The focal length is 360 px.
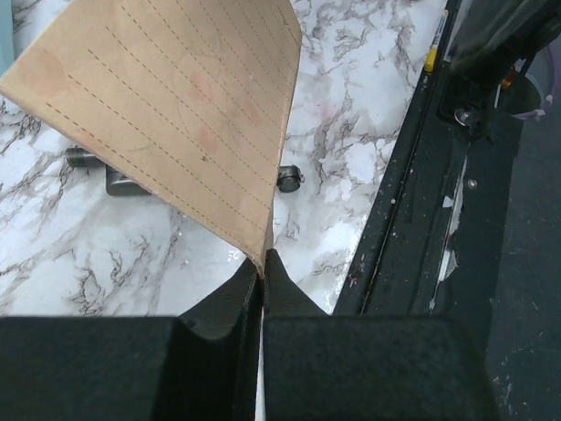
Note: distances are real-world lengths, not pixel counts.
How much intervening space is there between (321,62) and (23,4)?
1.275ft

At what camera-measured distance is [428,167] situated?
1.418 feet

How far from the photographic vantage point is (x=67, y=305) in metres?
0.316

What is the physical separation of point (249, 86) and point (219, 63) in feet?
0.045

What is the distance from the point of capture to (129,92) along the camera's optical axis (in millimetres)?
73

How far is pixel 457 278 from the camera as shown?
373 mm

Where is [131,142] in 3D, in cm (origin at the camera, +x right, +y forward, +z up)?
(-3.0, 7.3, 1.4)

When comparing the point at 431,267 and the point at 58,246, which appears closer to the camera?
the point at 58,246

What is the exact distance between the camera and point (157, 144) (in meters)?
0.078

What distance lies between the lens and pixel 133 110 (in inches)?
2.90

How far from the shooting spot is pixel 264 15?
0.124 metres

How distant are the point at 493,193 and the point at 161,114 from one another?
445 millimetres

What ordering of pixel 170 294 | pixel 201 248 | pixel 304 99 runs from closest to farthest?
pixel 170 294 < pixel 201 248 < pixel 304 99

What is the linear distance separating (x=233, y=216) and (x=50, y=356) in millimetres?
65

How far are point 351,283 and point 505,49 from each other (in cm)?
33.6

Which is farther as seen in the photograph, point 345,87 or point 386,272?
point 345,87

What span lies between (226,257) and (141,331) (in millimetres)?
324

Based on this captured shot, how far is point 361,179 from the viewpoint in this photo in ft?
1.351

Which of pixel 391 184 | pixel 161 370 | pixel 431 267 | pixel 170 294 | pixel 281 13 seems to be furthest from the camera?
pixel 391 184

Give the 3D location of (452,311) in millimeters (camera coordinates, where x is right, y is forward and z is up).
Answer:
(174, 358, -102)

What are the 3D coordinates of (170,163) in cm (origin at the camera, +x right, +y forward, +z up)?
(-2.5, 8.0, 1.1)

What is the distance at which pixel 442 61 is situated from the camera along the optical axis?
516mm

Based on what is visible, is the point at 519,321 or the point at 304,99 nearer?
the point at 519,321
